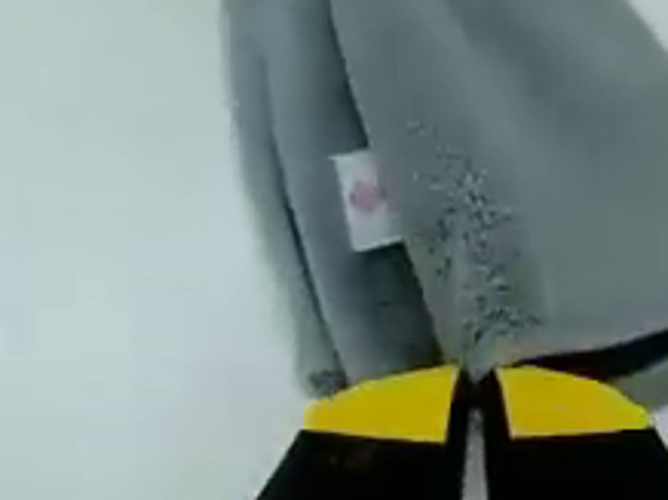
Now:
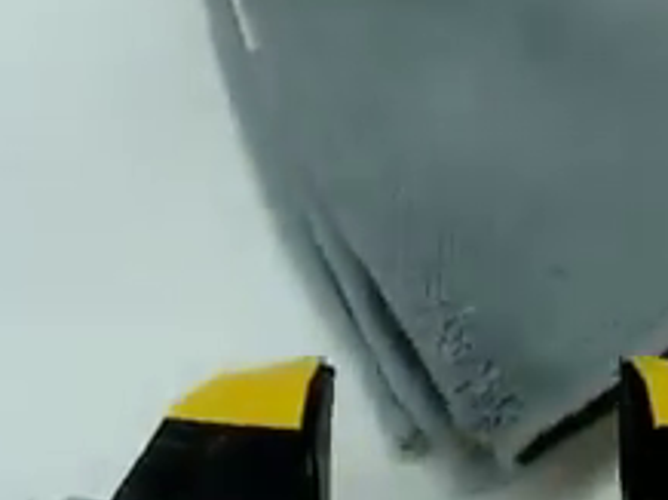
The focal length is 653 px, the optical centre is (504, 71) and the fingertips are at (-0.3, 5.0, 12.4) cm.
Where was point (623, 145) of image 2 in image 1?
[589, 172]
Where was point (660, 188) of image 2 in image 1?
[612, 219]
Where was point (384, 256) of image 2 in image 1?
[375, 190]
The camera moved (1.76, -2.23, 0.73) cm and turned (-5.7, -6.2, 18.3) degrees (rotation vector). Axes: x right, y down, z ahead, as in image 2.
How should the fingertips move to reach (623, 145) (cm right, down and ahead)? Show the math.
Same point in image 1: (589, 172)
Lens distortion: small
Corrected for the turn = (589, 172) rotated by (5.7, 6.2, -18.3) degrees = (678, 65)
Disparity in y = 65 - 145 = -80 px
Pixels from centre = 65 - 71 = -6 px
Depth = (focal length * move down - pixels from centre * move ahead) / disparity = (653 * (-2.23) - (-6) * 0.73) / (-80) = (-1456.19 - (-4.38)) / (-80) = -1451.81 / (-80) = 18.1 cm
Right of the camera = (x - centre x) * depth / focal length = (623 - 504) * 18.1 / 653 = 3.3 cm
Down from the camera = (y - centre y) * depth / focal length = (145 - 71) * 18.1 / 653 = 2.1 cm
Offset = (right, down, depth) - fingertips = (3.3, 2.1, 18.1) - (-0.3, 5.0, 12.4) = (3.6, -2.9, 5.7) cm
Would the fingertips close on that exact spot? no
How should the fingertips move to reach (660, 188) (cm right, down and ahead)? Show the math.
Same point in image 1: (612, 219)
Lens distortion: small
Corrected for the turn = (612, 219) rotated by (5.7, 6.2, -18.3) degrees = (715, 103)
Disparity in y = 103 - 188 = -85 px
Pixels from centre = 103 - 71 = 32 px
Depth = (focal length * move down - pixels from centre * move ahead) / disparity = (653 * (-2.23) - 32 * 0.73) / (-85) = (-1456.19 - 23.36) / (-85) = -1479.55 / (-85) = 17.4 cm
Right of the camera: about 4.3 cm
Down from the camera: about 3.2 cm
Offset = (right, down, depth) - fingertips = (4.3, 3.2, 17.4) - (-0.3, 5.0, 12.4) = (4.6, -1.8, 5.0) cm
Would the fingertips close on that exact spot? no
